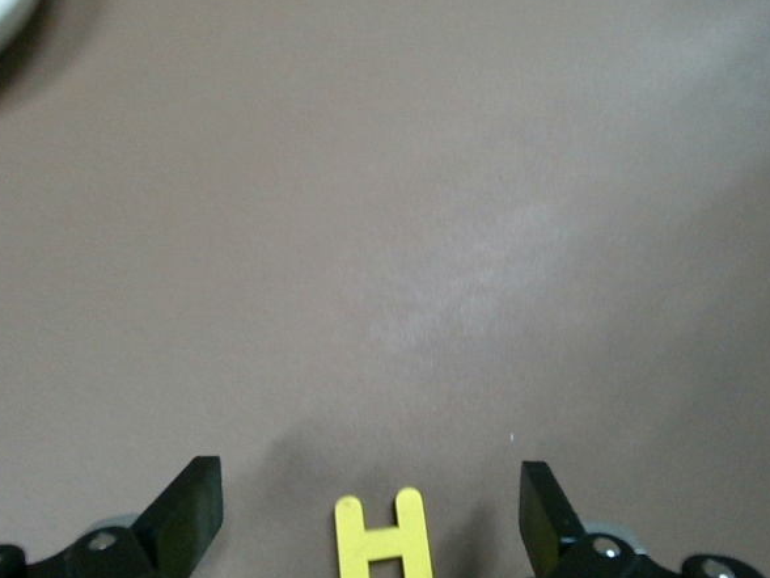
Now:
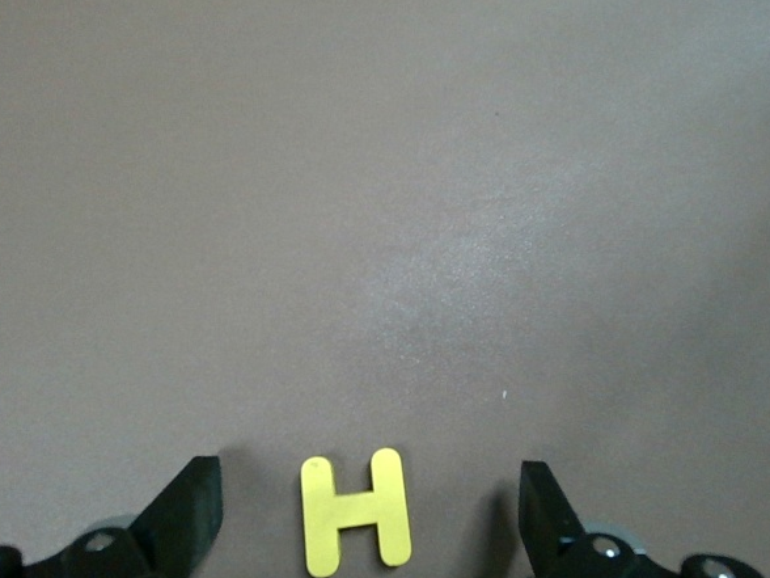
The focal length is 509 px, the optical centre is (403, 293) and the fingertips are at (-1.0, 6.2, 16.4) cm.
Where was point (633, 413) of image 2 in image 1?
[634, 427]
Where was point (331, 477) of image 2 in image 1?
[361, 515]
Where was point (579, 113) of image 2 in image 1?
[575, 177]
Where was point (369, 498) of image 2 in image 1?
[395, 532]
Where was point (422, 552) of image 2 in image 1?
out of view
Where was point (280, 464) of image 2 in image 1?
[314, 500]
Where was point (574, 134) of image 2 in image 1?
[570, 196]
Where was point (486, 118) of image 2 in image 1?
[491, 183]
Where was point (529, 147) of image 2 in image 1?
[531, 209]
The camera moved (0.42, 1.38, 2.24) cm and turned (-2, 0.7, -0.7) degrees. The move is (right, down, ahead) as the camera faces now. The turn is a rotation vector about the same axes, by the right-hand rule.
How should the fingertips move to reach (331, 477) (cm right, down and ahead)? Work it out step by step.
Match in image 1: (361, 515)
Lens distortion: small
With the camera's turn undone = (361, 515) rotated by (2, -0.7, 0.7) degrees = (353, 494)
Disparity in x = 353 - 331 = 22 px
Pixels from centre = 353 - 403 = -50 px
Depth = (focal length * move right - pixels from centre * move ahead) / disparity = (509 * 0.42 - (-50) * 2.24) / 22 = (213.78 - (-112)) / 22 = 325.78 / 22 = 14.8 cm
Right of the camera = (x - centre x) * depth / focal length = (331 - 403) * 14.8 / 509 = -2.1 cm
Down from the camera = (y - centre y) * depth / focal length = (477 - 293) * 14.8 / 509 = 5.4 cm
From the fingertips = (right, down, depth) - fingertips = (-2.1, 5.4, 14.8) - (-1.0, 6.2, 16.4) = (-1.1, -0.8, -1.6) cm
Between the fingers? maybe
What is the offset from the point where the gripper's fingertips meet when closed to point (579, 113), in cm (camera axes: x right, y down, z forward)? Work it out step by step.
Match in image 1: (575, 177)
Lens distortion: small
With the camera's turn undone = (575, 177) rotated by (2, -0.7, 0.7) degrees = (571, 161)
Disparity in y = 161 - 113 = 48 px
Pixels from centre = 161 - 293 = -132 px
Depth = (focal length * move down - pixels from centre * move ahead) / disparity = (509 * 1.38 - (-132) * 2.24) / 48 = (702.42 - (-295.68)) / 48 = 998.1 / 48 = 20.8 cm
Right of the camera = (x - centre x) * depth / focal length = (579 - 403) * 20.8 / 509 = 7.2 cm
Down from the camera = (y - centre y) * depth / focal length = (113 - 293) * 20.8 / 509 = -7.4 cm
From the fingertips = (right, down, depth) - fingertips = (7.2, -7.4, 20.8) - (-1.0, 6.2, 16.4) = (8.2, -13.6, 4.4) cm
Between the fingers? no
